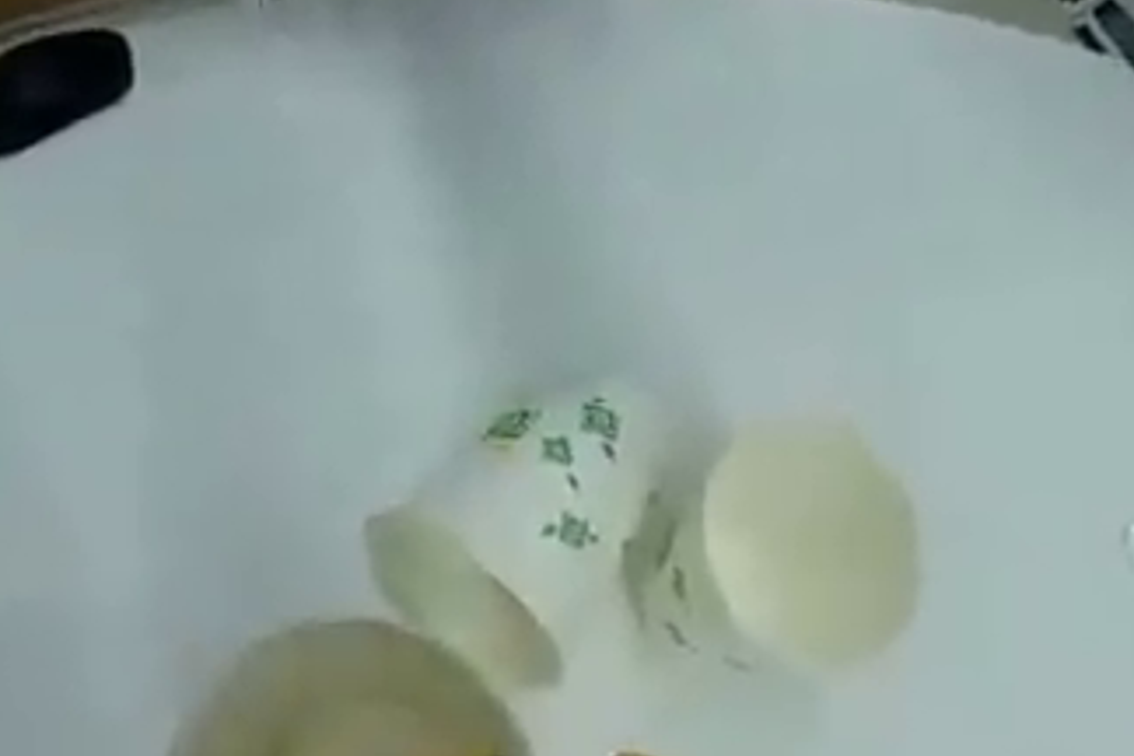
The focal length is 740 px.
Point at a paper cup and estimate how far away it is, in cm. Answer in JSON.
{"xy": [491, 561], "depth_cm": 18.2}
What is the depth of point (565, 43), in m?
0.38
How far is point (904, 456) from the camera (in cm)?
30.5
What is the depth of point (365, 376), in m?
0.27
